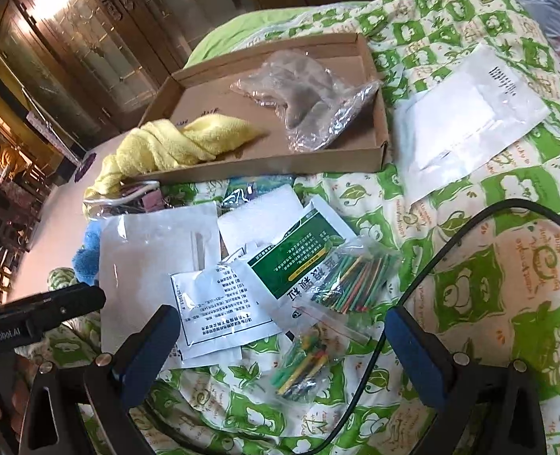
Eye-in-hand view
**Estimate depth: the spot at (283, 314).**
approximately 157 millimeters

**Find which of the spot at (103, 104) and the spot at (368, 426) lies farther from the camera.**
the spot at (103, 104)

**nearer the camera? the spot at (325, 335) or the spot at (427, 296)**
the spot at (427, 296)

